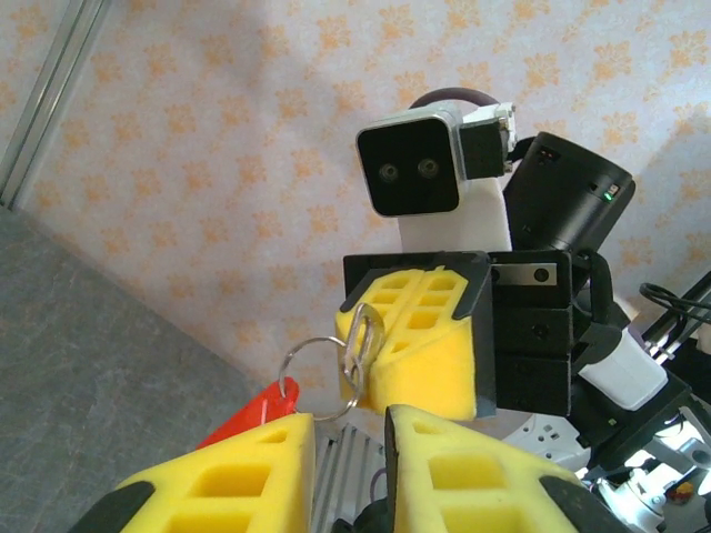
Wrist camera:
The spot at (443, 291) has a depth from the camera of 15.6 cm.
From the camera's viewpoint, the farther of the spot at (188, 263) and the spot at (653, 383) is the spot at (188, 263).
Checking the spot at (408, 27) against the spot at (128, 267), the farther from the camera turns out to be the spot at (128, 267).
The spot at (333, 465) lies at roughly 69.2 cm from the camera.
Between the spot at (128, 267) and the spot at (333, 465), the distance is 49.7 cm.
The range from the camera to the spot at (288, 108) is 68.6 cm.
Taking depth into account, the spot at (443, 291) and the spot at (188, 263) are 68.8 cm apart.
